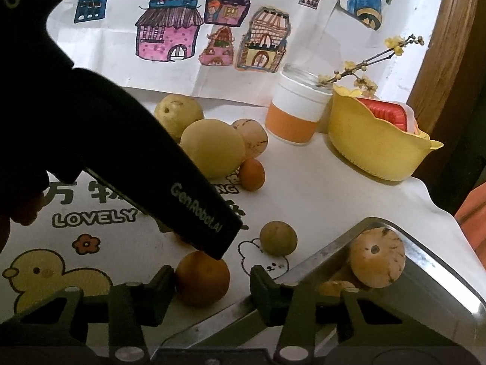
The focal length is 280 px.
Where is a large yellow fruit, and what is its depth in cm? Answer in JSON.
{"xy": [212, 144], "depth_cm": 24.4}
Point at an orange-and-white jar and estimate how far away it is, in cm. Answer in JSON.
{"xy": [299, 102], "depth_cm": 35.7}
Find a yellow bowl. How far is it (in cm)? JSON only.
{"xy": [389, 152], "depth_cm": 33.5}
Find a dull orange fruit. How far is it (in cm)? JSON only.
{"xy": [201, 276], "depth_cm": 14.8}
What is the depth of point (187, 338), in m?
0.13
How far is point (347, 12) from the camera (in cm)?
34.1
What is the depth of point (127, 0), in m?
0.25
